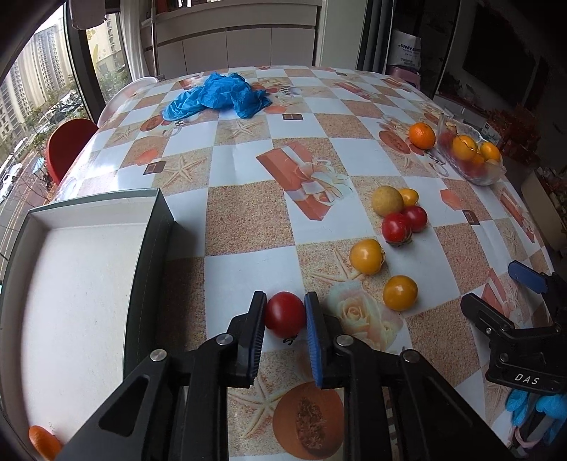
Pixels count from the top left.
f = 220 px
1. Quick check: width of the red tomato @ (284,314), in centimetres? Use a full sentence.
The span of the red tomato @ (284,314) from edge to edge is 2.3 cm.
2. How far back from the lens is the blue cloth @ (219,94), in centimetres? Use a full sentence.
The blue cloth @ (219,94) has a depth from the camera of 23.5 cm.
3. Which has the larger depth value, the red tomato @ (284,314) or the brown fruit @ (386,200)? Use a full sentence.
Comparing the red tomato @ (284,314) with the brown fruit @ (386,200), the object at greater depth is the brown fruit.
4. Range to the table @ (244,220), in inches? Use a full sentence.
The table @ (244,220) lies at roughly 6.3 in from the camera.
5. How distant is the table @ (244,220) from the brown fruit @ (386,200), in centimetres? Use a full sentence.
The actual distance between the brown fruit @ (386,200) and the table @ (244,220) is close to 10.8 cm.
